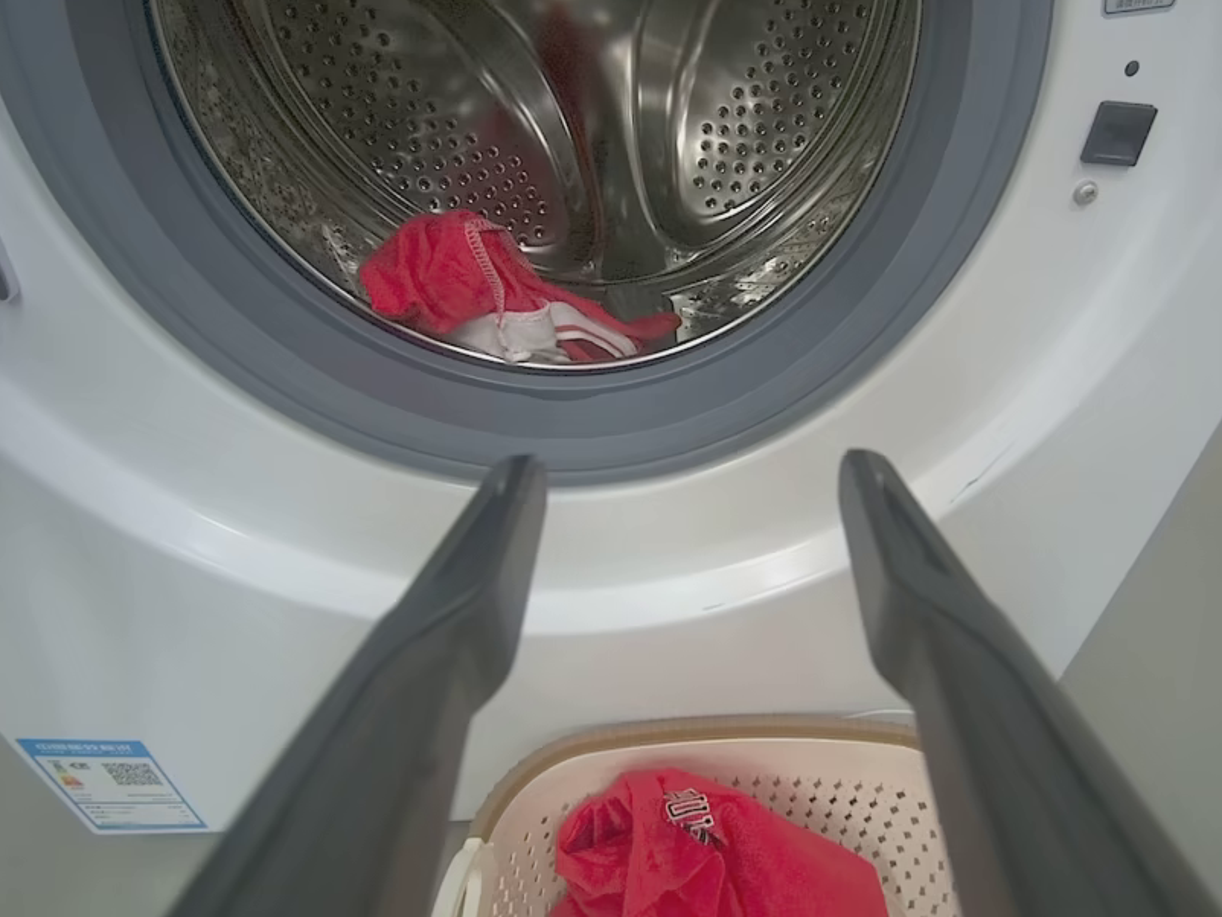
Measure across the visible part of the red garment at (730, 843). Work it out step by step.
Real size ≈ 16.5 cm
Edges: (558, 843), (834, 843)
Size in pixels = 834 - 558 = 276 px
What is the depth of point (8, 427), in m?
0.300
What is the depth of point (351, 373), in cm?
33.0
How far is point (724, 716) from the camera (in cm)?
44.1
